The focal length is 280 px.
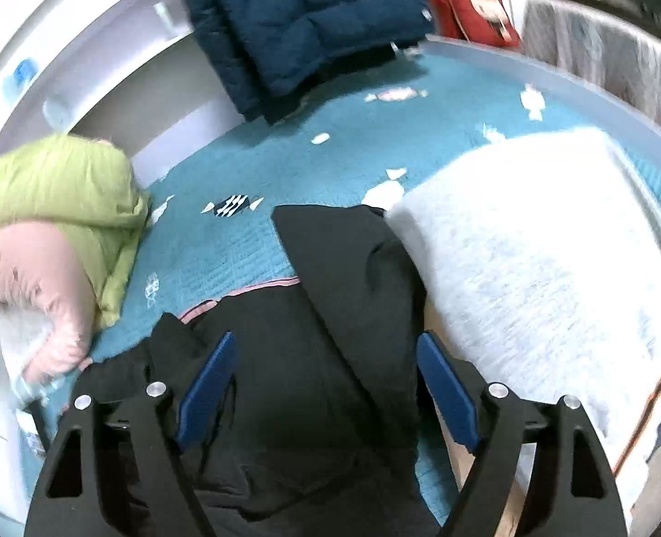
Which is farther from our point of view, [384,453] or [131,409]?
[384,453]

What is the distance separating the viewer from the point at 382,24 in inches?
20.82

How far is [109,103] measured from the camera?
612 mm

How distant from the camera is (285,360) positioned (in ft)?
1.071

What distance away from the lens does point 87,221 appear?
1.474 feet

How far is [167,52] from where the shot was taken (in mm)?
606

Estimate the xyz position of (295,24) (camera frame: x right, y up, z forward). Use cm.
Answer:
(-8.1, 57.6, 48.0)

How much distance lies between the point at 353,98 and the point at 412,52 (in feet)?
1.413

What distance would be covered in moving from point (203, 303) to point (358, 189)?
0.333 meters

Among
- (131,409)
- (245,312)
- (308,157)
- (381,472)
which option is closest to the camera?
(131,409)

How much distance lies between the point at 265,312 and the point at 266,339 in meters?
0.038

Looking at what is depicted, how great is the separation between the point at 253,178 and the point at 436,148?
0.424 meters

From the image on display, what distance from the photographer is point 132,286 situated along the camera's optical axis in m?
0.605

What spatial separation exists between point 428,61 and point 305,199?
0.734 meters

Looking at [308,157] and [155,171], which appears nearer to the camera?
[308,157]

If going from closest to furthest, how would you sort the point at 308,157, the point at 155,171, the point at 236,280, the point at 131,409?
the point at 131,409
the point at 236,280
the point at 308,157
the point at 155,171

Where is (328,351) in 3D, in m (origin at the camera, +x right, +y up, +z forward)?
(-0.002, -0.095, 0.312)

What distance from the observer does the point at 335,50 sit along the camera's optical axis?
1.912 ft

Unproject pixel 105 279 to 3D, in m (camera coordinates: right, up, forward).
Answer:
(-0.510, -0.027, 0.493)

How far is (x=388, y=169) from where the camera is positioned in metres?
0.506

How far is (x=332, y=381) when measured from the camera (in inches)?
11.39

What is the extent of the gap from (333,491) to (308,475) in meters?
0.032

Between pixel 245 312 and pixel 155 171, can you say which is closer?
pixel 245 312
